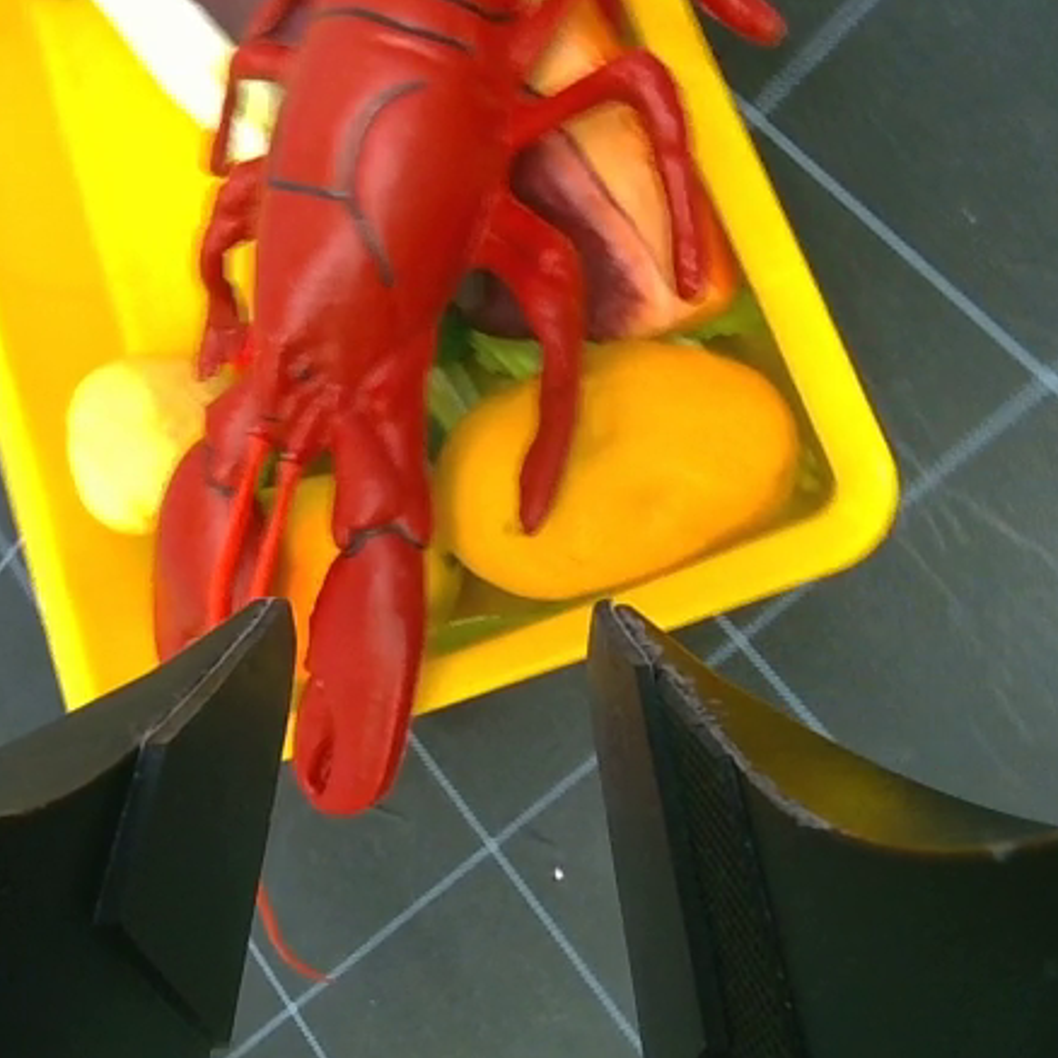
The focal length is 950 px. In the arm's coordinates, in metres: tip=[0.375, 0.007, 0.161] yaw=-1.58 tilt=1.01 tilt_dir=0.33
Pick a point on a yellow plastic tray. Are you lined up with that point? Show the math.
Yellow plastic tray: at (68, 187)
Going straight down, the gripper lands at: (675, 602)
Gap right in the picture ≈ -0.229 m
Gap up in the picture ≈ 0.157 m
Picture right, in the arm's axes = (cos(yaw), sin(yaw)) = (cos(-1.58), sin(-1.58)) = (-0.009, -1.000)
Picture up, in the arm's axes = (-sin(yaw), cos(yaw)) = (1.000, -0.009)
Move = gap right × picture right + gap up × picture up = -0.229 × (-0.009, -1.000) + 0.157 × (1.000, -0.009) = (0.159, 0.228) m
Goal = tip + move = (0.375, 0.007) + (0.159, 0.228) = (0.534, 0.235) m
Distance to move = √(0.159² + 0.228²) = 0.278 m
Lined up (within 0.02 m)? 0.278 ≥ 0.02, so no
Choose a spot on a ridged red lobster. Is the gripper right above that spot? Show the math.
Ridged red lobster: at (380, 199)
Going straight down, the gripper lands at: (675, 602)
Gap right in the picture ≈ -0.033 m
Gap up in the picture ≈ 0.088 m
Picture right, in the arm's axes = (cos(yaw), sin(yaw)) = (cos(-1.58), sin(-1.58)) = (-0.009, -1.000)
Picture up, in the arm's axes = (-sin(yaw), cos(yaw)) = (1.000, -0.009)
Move = gap right × picture right + gap up × picture up = -0.033 × (-0.009, -1.000) + 0.088 × (1.000, -0.009) = (0.088, 0.032) m
Goal = tip + move = (0.375, 0.007) + (0.088, 0.032) = (0.463, 0.039) m
Distance to move = √(0.088² + 0.032²) = 0.094 m
Lined up (within 0.02 m)? 0.094 ≥ 0.02, so no
